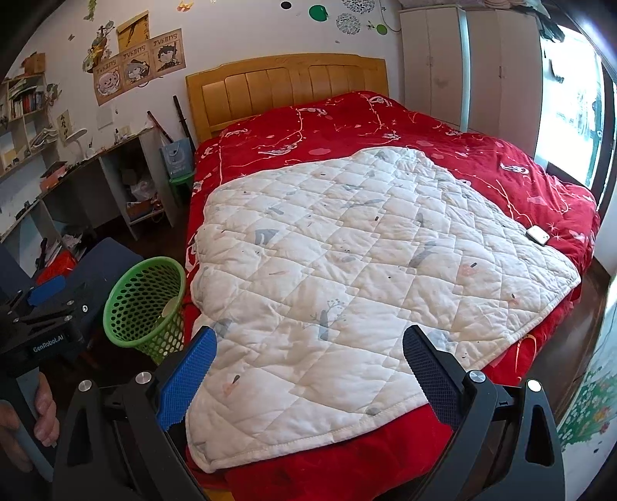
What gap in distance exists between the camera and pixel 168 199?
1.52 metres

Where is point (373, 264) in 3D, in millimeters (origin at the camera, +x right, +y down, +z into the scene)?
(100, 4, 354)

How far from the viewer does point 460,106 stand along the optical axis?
4.562 ft

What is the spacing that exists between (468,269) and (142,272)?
0.75 meters

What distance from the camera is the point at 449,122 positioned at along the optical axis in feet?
5.19

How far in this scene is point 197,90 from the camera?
1.30m

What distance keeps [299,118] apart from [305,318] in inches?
58.36

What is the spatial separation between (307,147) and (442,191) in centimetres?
60.4

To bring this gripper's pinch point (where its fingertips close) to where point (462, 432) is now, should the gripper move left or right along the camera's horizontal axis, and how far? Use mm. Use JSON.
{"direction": "right", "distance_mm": 40}

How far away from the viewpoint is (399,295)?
0.30 m

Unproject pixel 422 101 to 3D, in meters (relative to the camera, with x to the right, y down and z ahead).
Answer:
(1.111, -1.552, 1.705)

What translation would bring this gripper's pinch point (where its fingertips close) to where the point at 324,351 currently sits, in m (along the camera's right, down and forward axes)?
(0.017, 0.059, 0.113)

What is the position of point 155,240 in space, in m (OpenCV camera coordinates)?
(-1.106, -0.157, 1.467)

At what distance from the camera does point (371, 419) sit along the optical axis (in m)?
0.17

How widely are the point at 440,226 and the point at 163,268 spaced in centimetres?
67.9

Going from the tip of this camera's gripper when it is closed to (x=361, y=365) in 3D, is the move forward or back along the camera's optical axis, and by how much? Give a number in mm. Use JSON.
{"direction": "forward", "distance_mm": 92}

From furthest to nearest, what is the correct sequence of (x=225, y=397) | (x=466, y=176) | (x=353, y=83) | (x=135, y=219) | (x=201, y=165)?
1. (x=353, y=83)
2. (x=135, y=219)
3. (x=201, y=165)
4. (x=466, y=176)
5. (x=225, y=397)

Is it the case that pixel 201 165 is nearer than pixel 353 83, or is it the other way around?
pixel 201 165

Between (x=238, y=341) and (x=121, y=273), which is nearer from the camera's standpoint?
(x=238, y=341)

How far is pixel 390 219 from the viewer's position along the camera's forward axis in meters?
0.45

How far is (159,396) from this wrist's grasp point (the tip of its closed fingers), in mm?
87

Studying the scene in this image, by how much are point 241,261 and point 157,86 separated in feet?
6.40

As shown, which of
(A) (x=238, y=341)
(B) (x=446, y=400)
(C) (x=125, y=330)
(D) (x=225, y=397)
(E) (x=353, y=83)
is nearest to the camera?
(B) (x=446, y=400)

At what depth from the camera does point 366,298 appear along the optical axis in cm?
30.1

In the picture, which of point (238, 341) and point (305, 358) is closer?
point (305, 358)

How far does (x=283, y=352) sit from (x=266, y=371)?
30 millimetres

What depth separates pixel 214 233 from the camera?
1.498 feet
